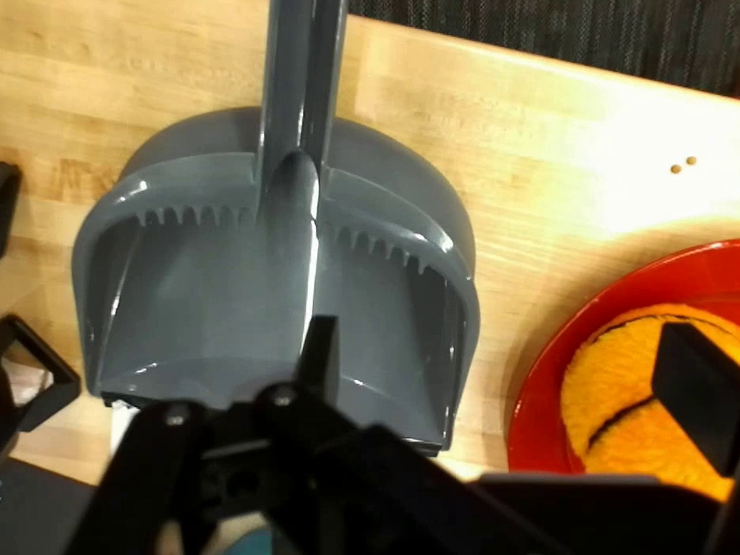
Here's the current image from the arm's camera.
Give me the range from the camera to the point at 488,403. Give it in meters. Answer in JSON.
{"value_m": 0.383}

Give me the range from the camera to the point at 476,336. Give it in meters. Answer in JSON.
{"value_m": 0.305}

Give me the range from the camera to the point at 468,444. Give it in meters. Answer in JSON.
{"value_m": 0.395}

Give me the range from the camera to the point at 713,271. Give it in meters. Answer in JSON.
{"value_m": 0.324}

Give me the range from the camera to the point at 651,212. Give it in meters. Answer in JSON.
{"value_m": 0.334}

